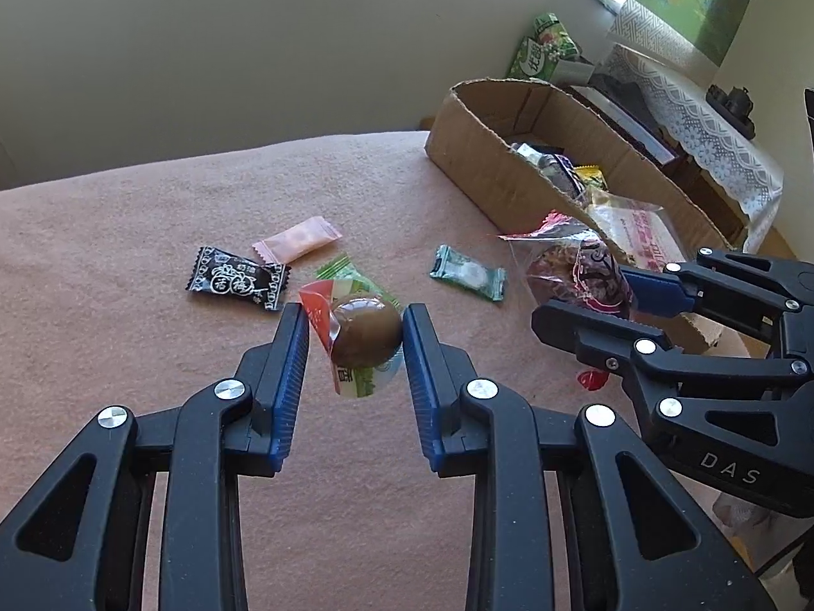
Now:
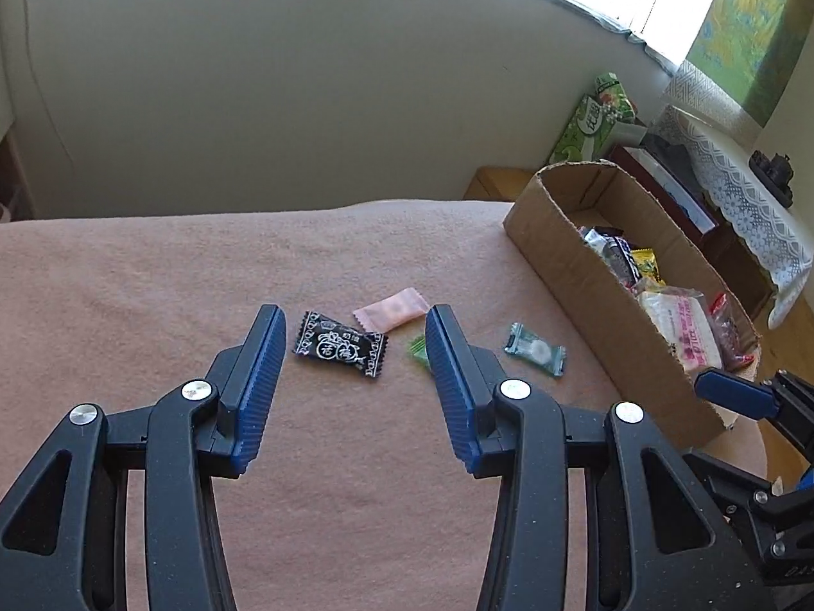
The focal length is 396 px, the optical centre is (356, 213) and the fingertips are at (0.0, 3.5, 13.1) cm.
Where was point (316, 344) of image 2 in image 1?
[210, 279]
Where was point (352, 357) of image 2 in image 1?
[247, 289]
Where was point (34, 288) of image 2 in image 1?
out of view
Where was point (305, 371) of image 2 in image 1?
[200, 309]
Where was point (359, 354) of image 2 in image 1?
[255, 286]
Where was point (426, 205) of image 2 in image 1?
[340, 138]
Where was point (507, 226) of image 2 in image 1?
[429, 150]
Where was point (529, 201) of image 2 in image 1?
[447, 117]
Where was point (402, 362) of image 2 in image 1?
[307, 292]
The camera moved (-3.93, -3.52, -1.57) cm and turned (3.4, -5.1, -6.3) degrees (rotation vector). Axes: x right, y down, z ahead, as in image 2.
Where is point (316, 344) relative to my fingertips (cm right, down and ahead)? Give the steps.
In image 1: (210, 279)
Lens distortion: too large to triangulate
Depth ≈ 21.1 cm
Right of the camera ≈ -2.2 cm
Down from the camera ≈ 7.3 cm
Offset = (right, down, depth) - fingertips = (-2.2, 7.3, 21.1) - (0.0, 3.5, 13.1) = (-2.2, 3.8, 8.0) cm
Between the fingers? no
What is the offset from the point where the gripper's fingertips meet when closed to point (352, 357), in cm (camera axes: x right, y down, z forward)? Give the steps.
In image 1: (247, 289)
Lens distortion: small
With the camera's turn undone = (247, 289) rotated by (-3.4, 5.1, 6.3) degrees = (274, 301)
Shift in x = 274 - 352 = -78 px
Pixels from centre = 274 - 356 = -82 px
Depth = (focal length × move right - pixels from centre × move ahead) / shift = (396 × (-3.93) - (-82) × (-1.57)) / (-78) = (-1556.28 - 128.74) / (-78) = -1685.02 / (-78) = 21.6 cm
Right of the camera ≈ -0.2 cm
Down from the camera ≈ 8.3 cm
Offset = (right, down, depth) - fingertips = (-0.2, 8.3, 21.6) - (0.0, 3.5, 13.1) = (-0.2, 4.8, 8.5) cm
Between the fingers? no
